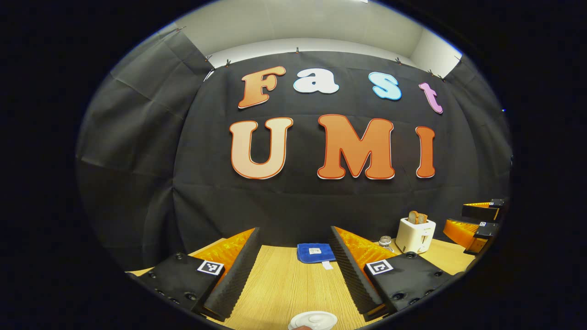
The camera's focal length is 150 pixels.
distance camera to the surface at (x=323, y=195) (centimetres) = 60.7
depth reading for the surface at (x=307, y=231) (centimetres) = 61.4
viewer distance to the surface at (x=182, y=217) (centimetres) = 57.0
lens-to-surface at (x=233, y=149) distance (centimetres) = 64.6
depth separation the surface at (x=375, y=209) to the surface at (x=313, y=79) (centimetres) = 9.5
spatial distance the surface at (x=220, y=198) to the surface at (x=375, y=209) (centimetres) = 72.3
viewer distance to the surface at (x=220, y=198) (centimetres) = 63.7
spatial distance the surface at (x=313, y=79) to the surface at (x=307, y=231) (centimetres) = 87.3
